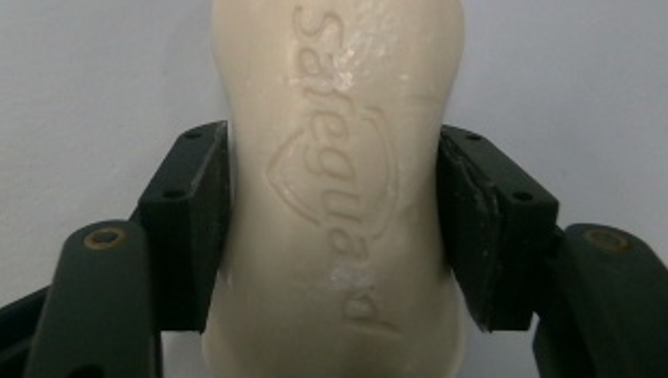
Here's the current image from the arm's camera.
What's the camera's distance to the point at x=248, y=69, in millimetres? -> 86 mm
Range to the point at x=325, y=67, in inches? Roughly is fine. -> 3 in
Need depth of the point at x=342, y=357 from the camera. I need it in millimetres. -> 84 mm
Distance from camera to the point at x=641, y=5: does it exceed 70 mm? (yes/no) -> Yes
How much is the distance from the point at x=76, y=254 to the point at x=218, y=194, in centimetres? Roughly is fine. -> 3 cm
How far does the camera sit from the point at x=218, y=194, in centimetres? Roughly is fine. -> 9 cm
